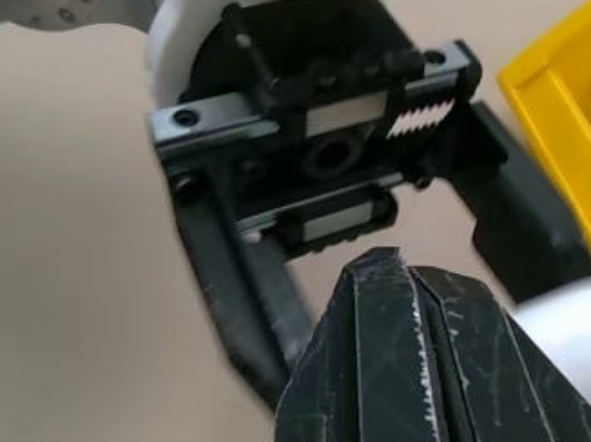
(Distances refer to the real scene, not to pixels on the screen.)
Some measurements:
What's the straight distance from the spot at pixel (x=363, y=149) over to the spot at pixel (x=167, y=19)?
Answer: 5.4cm
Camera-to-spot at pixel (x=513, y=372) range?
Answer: Maybe 6.8cm.
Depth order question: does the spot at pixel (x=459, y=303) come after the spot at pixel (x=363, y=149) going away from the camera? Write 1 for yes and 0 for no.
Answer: 0
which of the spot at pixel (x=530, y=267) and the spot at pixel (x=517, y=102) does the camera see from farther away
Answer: The spot at pixel (x=517, y=102) is deeper.
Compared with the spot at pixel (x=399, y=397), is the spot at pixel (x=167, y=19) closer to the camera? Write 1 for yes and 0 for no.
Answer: 0
